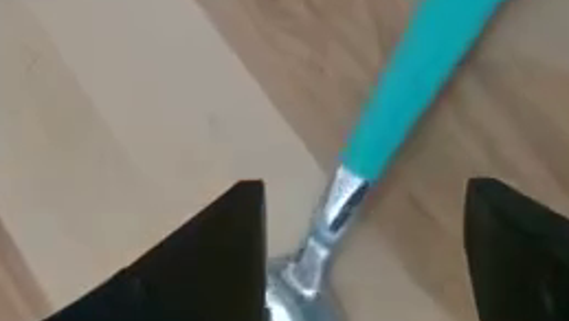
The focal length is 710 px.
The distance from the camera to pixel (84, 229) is 21 cm.
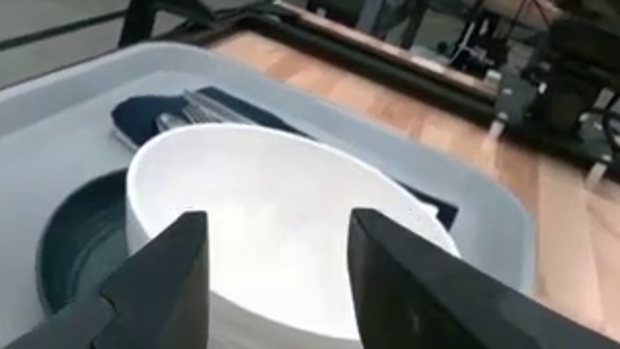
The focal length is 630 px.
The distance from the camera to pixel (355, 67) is 75 cm.
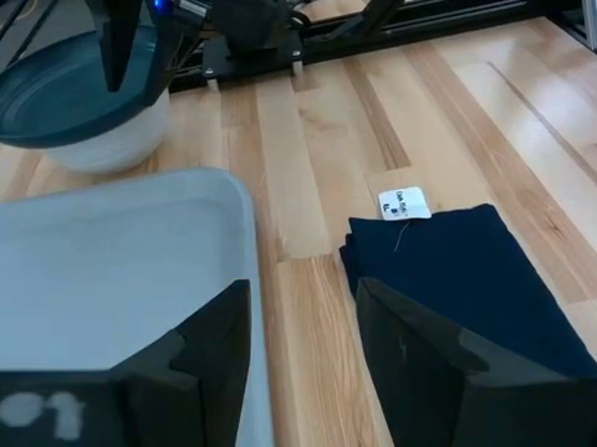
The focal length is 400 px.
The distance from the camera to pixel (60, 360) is 28 cm.
